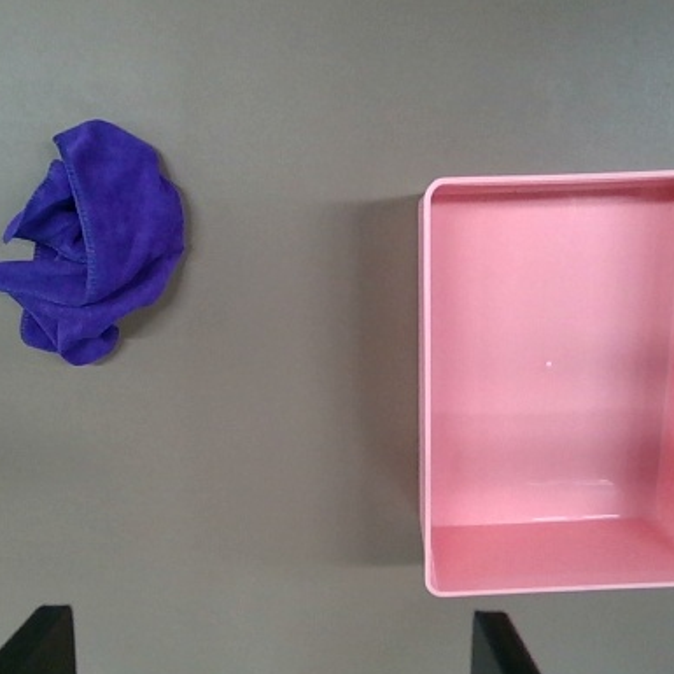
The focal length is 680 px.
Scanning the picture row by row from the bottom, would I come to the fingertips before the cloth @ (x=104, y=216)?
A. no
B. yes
B. yes
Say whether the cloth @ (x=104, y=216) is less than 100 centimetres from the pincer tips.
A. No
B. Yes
B. Yes
